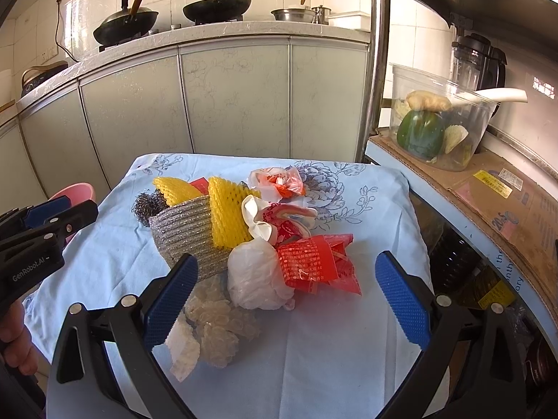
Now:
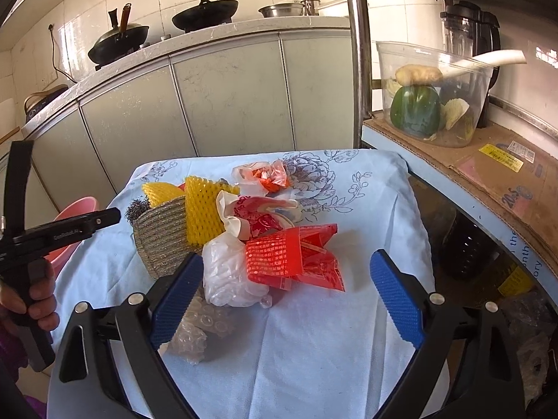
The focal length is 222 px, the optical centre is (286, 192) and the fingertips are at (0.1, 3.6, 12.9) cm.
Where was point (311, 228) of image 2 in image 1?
[333, 236]
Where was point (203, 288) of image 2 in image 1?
[229, 291]
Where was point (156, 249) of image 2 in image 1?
[180, 250]
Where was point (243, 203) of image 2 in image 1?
[272, 210]
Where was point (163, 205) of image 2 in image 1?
[184, 204]
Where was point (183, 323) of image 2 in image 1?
[213, 327]
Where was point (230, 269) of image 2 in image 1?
[264, 274]
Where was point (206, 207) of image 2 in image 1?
[231, 210]
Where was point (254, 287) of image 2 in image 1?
[283, 291]
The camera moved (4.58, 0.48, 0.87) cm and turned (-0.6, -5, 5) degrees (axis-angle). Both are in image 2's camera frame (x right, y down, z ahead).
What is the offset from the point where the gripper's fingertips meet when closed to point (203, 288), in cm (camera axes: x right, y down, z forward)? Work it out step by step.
In image 1: (229, 291)
Lens distortion: too large to triangulate
Depth by eye ≈ 16.5 cm
Right of the camera ≈ -7.0 cm
Down from the camera ≈ 8.1 cm
Offset = (right, down, depth) − fingertips = (-7.0, 8.1, 16.5) − (0.1, 3.6, 12.9) = (-7.1, 4.5, 3.6) cm
Between the fingers? no
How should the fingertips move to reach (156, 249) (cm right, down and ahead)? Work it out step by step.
In image 1: (180, 250)
Lens distortion: too large to triangulate
Depth by eye ≈ 17.4 cm
Right of the camera ≈ -12.0 cm
Down from the camera ≈ 5.2 cm
Offset = (right, down, depth) − fingertips = (-12.0, 5.2, 17.4) − (0.1, 3.6, 12.9) = (-12.1, 1.6, 4.5) cm
Between the fingers? no
